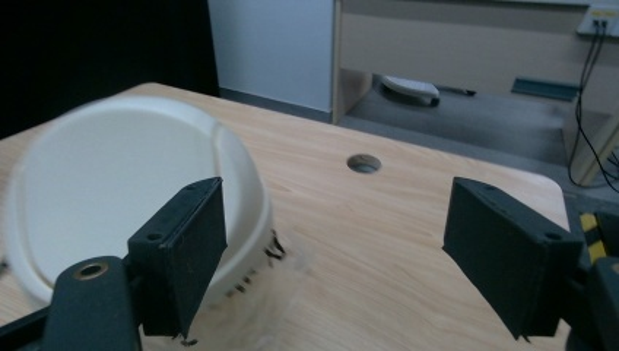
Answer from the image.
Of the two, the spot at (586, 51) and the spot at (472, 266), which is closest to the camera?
spot at (472, 266)
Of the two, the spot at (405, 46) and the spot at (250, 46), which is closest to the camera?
spot at (405, 46)
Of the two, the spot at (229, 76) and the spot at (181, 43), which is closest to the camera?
spot at (181, 43)
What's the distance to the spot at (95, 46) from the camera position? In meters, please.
1.35
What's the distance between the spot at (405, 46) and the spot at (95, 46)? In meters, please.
1.33
